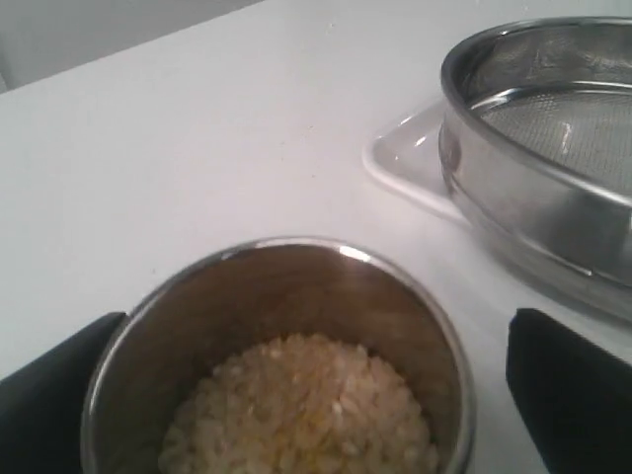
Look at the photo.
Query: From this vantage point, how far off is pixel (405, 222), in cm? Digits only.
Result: 23.5
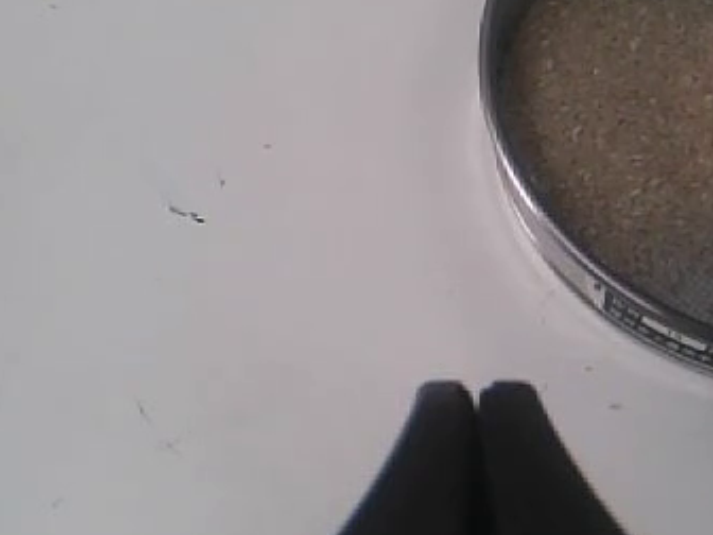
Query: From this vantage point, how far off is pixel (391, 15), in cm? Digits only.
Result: 39.8
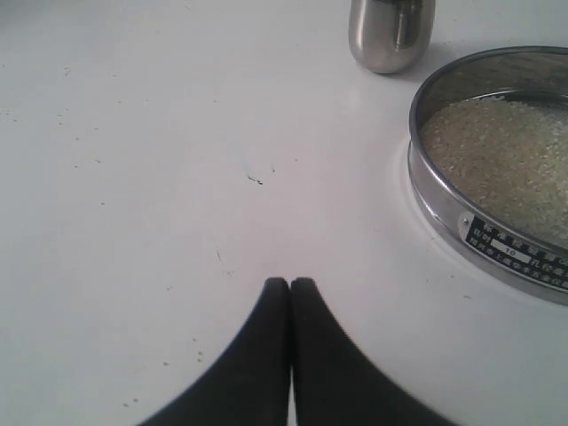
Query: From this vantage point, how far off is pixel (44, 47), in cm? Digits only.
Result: 48.2
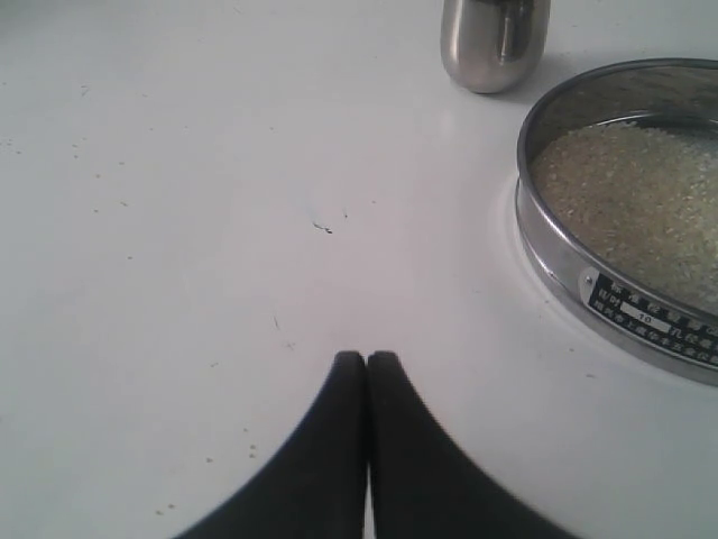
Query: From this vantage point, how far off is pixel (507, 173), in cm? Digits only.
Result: 34.7
